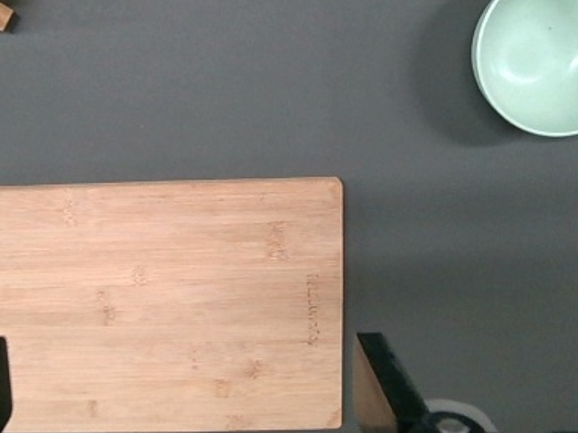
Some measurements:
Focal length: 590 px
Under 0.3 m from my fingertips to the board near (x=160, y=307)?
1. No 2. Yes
1. No
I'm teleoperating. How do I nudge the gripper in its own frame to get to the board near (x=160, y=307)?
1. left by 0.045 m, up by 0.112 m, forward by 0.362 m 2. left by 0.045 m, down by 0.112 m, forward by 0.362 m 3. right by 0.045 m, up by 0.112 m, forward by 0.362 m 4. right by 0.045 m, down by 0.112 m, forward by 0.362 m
2. left by 0.045 m, down by 0.112 m, forward by 0.362 m
